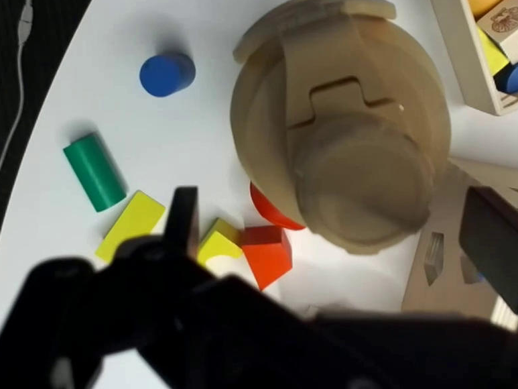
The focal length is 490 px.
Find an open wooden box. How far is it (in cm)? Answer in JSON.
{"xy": [462, 17], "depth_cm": 32.9}
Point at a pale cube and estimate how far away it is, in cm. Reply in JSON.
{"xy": [516, 28], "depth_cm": 33.8}
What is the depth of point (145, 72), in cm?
34.5
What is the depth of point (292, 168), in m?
0.159
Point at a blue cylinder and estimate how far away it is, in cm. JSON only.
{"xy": [165, 74], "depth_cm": 34.5}
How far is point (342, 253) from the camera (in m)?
0.430
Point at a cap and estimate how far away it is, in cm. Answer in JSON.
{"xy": [363, 184], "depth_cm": 14.2}
